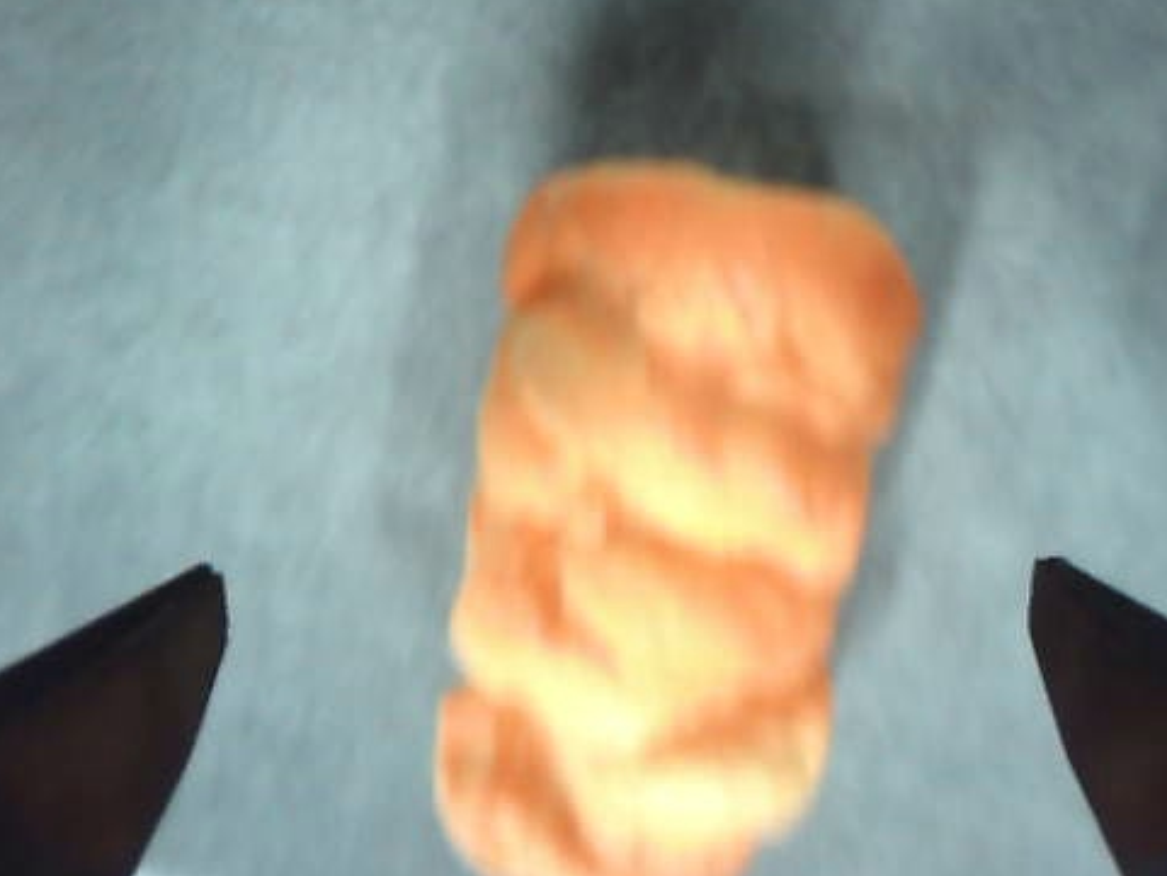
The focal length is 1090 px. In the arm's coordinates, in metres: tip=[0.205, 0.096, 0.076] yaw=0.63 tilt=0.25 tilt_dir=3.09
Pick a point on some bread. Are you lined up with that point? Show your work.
Bread: pixel (699, 360)
Spot straight below the gripper: (660, 536)
Gap right in the image ≈ 0.004 m
Gap up in the image ≈ 0.023 m
Image right, in the arm's axes = (cos(yaw), sin(yaw)) = (cos(0.63), sin(0.63)) = (0.808, 0.589)
Image up, in the arm's axes = (-sin(yaw), cos(yaw)) = (-0.589, 0.808)
Move = gap right * image right + gap up * image up = 0.004 * (0.808, 0.589) + 0.023 * (-0.589, 0.808) = (-0.010, 0.021) m
Goal = tip + move = (0.205, 0.096) + (-0.010, 0.021) = (0.195, 0.117) m
Distance to move = sqrt((-0.010)^2 + 0.021^2) = 0.023 m
Lined up (within 0.02 m)? 0.023 >= 0.02, so no
